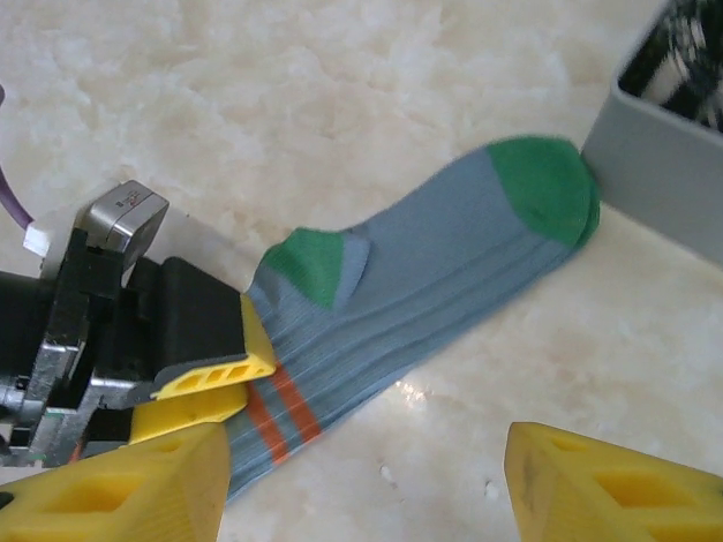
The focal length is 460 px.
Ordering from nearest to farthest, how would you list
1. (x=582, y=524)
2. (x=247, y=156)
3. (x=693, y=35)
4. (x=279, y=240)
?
(x=582, y=524) < (x=693, y=35) < (x=279, y=240) < (x=247, y=156)

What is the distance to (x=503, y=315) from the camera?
0.237 meters

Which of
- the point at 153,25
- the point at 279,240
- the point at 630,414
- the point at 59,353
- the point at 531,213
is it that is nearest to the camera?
the point at 59,353

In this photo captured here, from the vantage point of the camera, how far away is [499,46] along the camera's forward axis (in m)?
0.283

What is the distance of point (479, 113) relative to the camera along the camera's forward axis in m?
0.273

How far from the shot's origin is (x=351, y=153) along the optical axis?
0.281 m

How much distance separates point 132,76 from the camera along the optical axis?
0.335 meters

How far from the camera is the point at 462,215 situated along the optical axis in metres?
0.251

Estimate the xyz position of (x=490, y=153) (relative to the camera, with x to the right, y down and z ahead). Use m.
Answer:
(0.073, -0.066, 0.255)

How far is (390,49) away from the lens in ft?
0.978

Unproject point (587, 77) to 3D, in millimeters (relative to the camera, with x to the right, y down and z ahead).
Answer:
(134, -114, 266)

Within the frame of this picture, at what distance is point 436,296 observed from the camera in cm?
24.2

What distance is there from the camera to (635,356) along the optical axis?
0.219 m

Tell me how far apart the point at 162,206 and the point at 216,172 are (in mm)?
106

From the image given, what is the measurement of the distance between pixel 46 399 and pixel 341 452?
0.135 metres

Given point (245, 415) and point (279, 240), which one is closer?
point (245, 415)

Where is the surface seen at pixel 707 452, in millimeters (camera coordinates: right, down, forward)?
(158, 83, 203)

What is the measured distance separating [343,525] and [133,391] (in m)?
0.125

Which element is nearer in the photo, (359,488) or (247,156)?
(359,488)

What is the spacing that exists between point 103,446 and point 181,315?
0.067 m

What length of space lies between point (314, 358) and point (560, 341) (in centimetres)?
12.8

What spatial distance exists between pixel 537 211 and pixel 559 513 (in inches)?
7.52

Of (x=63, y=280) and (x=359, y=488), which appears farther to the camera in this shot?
(x=359, y=488)
